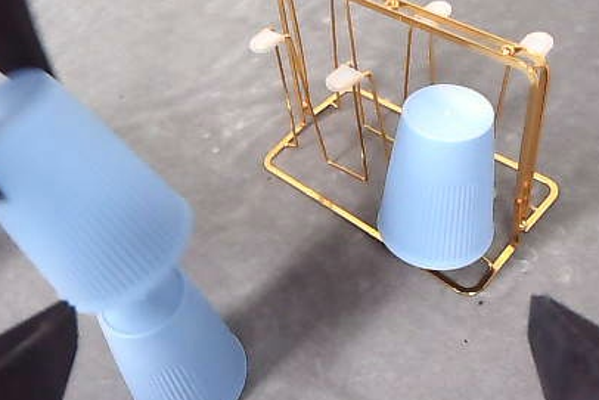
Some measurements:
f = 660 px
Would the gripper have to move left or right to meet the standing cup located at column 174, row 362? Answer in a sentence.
With respect to the fingers, the standing cup located at column 174, row 362 is located on the left.
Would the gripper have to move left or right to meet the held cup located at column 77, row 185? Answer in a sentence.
With respect to the fingers, the held cup located at column 77, row 185 is located on the left.
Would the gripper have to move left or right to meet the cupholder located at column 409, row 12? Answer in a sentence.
With respect to the fingers, the cupholder located at column 409, row 12 is located on the right.
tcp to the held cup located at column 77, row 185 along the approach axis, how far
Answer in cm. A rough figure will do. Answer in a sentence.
Along the gripper's pointing direction, the held cup located at column 77, row 185 lies ahead of the fingertips by 17 cm.
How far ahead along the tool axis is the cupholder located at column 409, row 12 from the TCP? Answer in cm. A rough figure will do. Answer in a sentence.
The gripper's remaining advance to be level with the cupholder located at column 409, row 12 is 34 cm.
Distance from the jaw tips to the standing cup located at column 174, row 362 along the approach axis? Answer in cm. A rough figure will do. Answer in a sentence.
The forward distance from the fingertips along the tool axis to the standing cup located at column 174, row 362 is 23 cm.
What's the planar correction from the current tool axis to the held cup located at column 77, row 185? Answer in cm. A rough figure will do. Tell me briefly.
Shift 10 cm left and 4 cm down.
